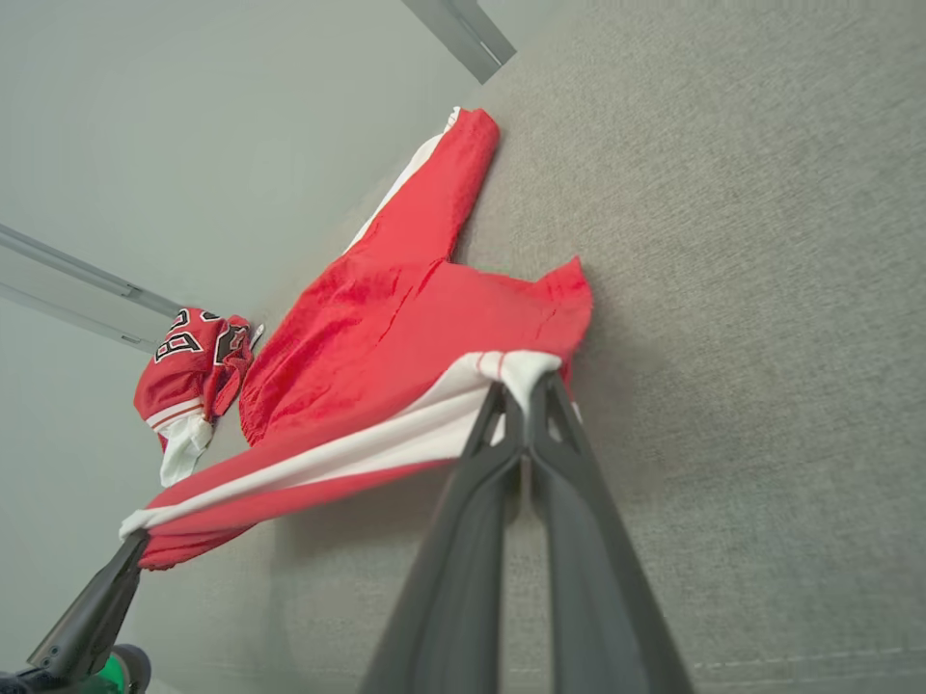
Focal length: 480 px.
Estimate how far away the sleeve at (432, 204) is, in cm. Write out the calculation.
Physical span ≈ 12.7 cm
Opposite edges: (393, 259), (492, 121)
Span in pixels = √((492 - 393)² + (259 - 121)²) = 170 px
Depth = focal length · physical span / span in pixels = 480 · 12.7 / 170 = 35.9 cm
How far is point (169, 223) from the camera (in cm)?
97.2
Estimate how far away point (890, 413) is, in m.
0.143
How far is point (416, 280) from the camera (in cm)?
32.0
